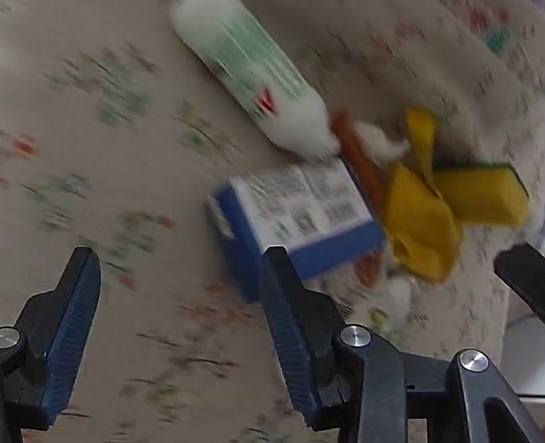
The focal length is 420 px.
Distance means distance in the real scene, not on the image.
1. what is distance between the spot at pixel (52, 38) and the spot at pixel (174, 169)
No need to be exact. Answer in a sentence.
The actual distance between the spot at pixel (52, 38) and the spot at pixel (174, 169) is close to 3 inches.
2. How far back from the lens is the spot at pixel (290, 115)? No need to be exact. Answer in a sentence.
The distance from the camera to the spot at pixel (290, 115) comes out to 8 inches.
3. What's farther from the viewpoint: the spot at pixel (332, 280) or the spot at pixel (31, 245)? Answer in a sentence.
Between the spot at pixel (332, 280) and the spot at pixel (31, 245), the more distant from the lens is the spot at pixel (332, 280).
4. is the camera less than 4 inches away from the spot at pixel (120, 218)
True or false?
False.
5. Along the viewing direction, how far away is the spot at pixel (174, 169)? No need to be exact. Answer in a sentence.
Measured from the camera, the spot at pixel (174, 169) is 8 inches away.
